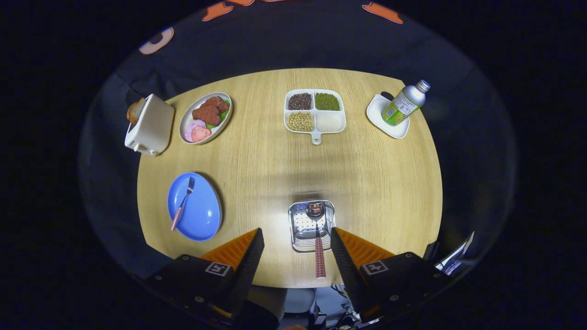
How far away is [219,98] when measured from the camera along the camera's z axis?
37.3 cm

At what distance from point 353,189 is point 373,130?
0.183 meters

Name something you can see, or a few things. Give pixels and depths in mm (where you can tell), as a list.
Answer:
- metal bottle (406,103): 224 mm
- metal cutlery holder (311,224)
- white dish (380,123): 336 mm
- wooden table (380,193): 306 mm
- white toaster (151,123)
- blue plate (197,211): 323 mm

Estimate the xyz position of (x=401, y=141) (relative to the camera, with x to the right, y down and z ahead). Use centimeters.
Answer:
(28.2, -9.1, 32.7)

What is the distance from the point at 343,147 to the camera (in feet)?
1.096

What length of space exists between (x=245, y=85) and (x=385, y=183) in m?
0.545

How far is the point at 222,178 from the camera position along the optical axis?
0.344 meters

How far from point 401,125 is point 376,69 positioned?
34.9 cm

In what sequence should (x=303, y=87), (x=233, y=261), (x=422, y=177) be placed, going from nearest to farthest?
(x=233, y=261) < (x=422, y=177) < (x=303, y=87)

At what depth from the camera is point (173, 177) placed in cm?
35.3

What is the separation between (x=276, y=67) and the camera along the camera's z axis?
44.8cm

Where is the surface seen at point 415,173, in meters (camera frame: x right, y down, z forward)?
(0.313, 0.006, 0.308)

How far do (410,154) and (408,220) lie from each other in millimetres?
199

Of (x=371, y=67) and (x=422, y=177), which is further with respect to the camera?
(x=371, y=67)

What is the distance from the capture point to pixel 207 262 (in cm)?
6.5

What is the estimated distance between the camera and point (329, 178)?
12.66 inches

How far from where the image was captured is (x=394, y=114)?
0.925 ft

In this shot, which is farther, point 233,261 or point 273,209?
point 273,209
